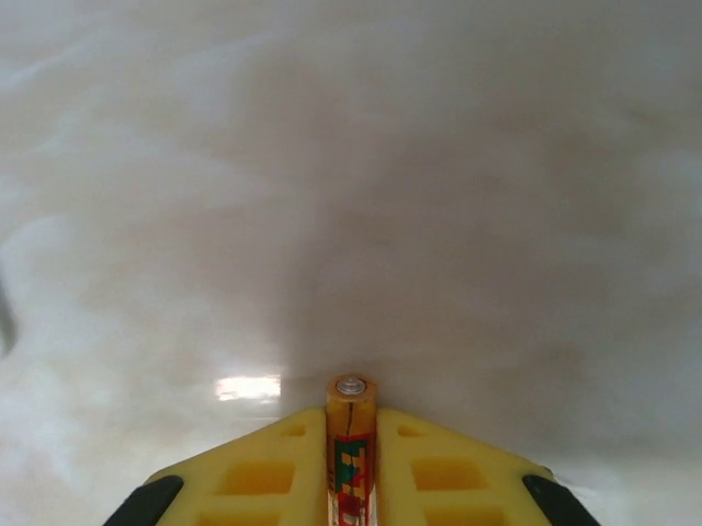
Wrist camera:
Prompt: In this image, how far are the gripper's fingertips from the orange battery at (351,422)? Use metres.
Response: 0.012

